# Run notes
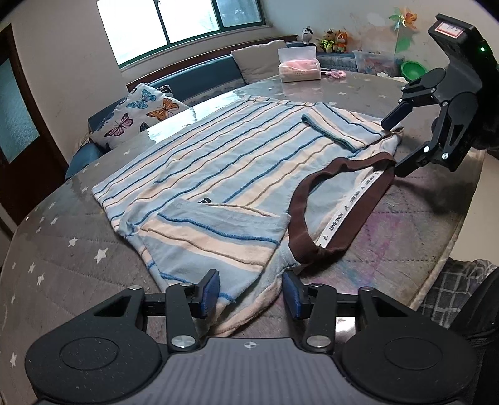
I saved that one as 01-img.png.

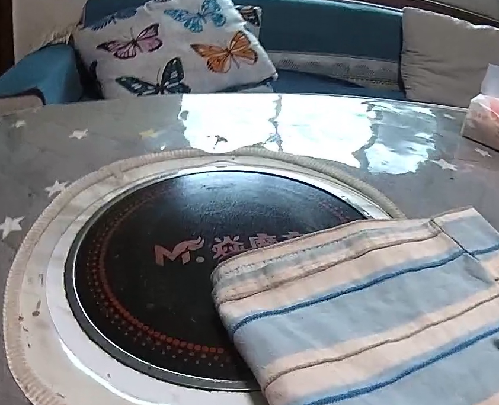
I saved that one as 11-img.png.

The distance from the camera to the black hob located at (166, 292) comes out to 27.1 cm.
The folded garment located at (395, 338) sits 21.9 cm from the camera.
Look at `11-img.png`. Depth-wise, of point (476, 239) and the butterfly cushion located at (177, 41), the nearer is point (476, 239).
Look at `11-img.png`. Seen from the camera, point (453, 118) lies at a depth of 62.5 cm.
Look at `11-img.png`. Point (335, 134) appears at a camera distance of 50.0 cm.
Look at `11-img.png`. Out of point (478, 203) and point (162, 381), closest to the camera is point (162, 381).
